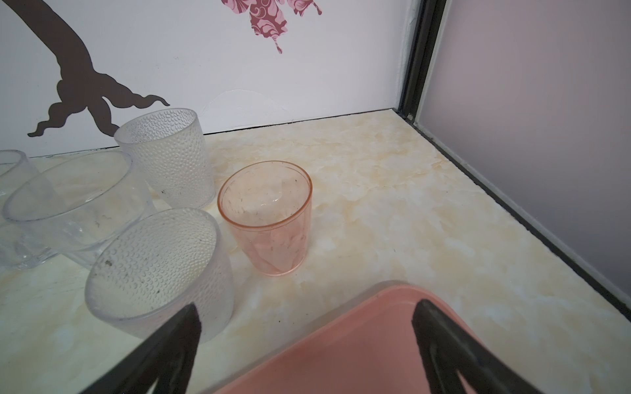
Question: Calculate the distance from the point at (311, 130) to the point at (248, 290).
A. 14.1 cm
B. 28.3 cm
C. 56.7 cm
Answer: B. 28.3 cm

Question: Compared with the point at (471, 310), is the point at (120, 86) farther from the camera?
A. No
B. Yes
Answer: B. Yes

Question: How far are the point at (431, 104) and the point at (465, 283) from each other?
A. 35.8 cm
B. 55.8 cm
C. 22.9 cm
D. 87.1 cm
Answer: A. 35.8 cm

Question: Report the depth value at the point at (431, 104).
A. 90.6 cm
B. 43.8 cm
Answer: B. 43.8 cm

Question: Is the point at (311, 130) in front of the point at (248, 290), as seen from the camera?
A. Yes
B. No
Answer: B. No

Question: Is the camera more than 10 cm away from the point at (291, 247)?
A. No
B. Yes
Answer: B. Yes

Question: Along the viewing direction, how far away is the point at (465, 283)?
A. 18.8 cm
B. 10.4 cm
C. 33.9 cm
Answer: A. 18.8 cm

